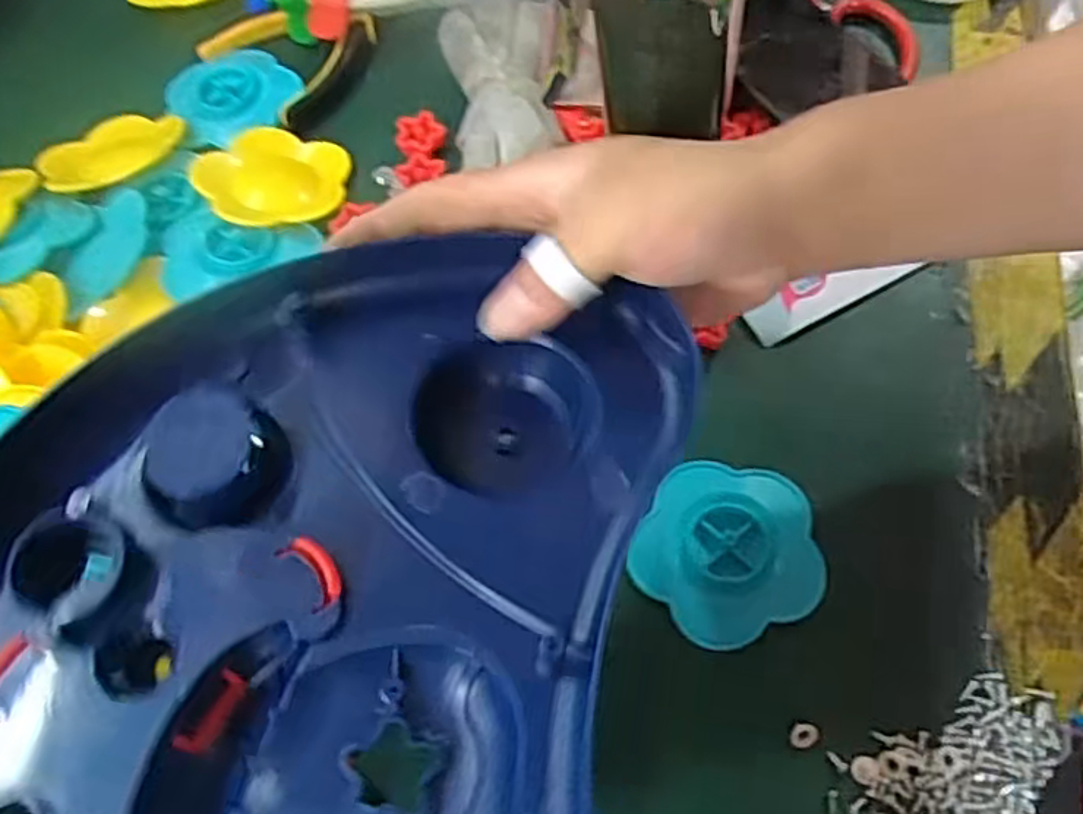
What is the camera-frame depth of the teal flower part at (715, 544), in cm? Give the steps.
Edge pixels: (626, 559), (825, 559)
Physical span across the line of sight ≈ 8.4 cm
Span in the image = 825 - 626 = 199 px
Focal length ≈ 900 px
Depth = focal length * physical span / span in the image = 900 * 8.4 / 199 = 38.0 cm
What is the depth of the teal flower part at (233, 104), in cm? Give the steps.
Edge pixels: (180, 118), (294, 71)
Physical span across the line of sight ≈ 7.2 cm
Span in the image = sqrt((294 - 180)^2 + (118 - 71)^2) = 123 px
Depth = focal length * physical span / span in the image = 900 * 7.2 / 123 = 52.7 cm
